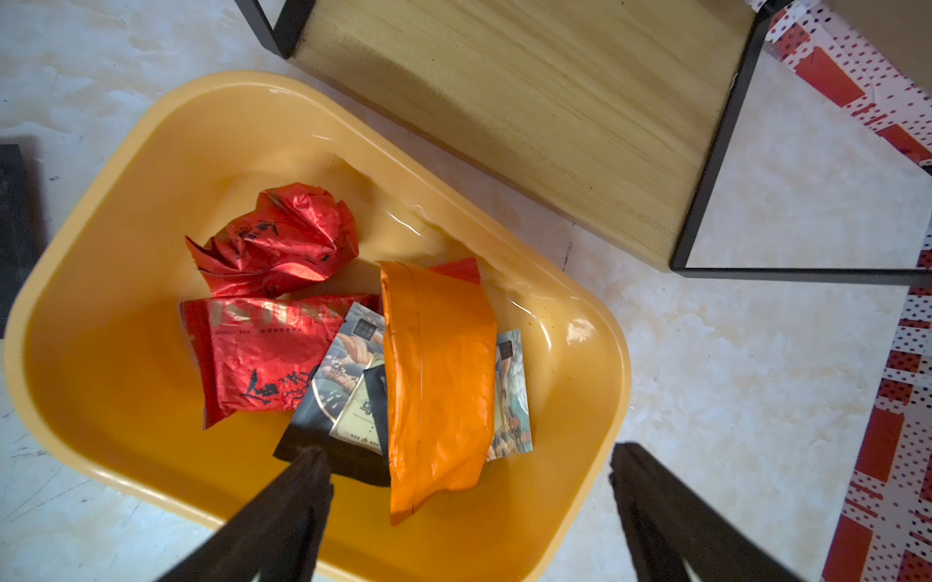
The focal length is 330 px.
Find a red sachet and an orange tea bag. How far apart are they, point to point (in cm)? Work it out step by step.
Red sachet: pixel (286, 245), depth ~ 15.2 cm
Orange tea bag: pixel (438, 310), depth ~ 16.4 cm
Offset across the image ~ 7.6 cm
Depth offset = 16.4 - 15.2 = 1.2 cm
Straight-line distance = sqrt(offset across the image**2 + depth offset**2) = sqrt(7.6**2 + 1.2**2) = 7.7 cm
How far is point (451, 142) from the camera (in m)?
0.206
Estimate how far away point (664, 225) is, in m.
0.241
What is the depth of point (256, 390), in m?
0.157
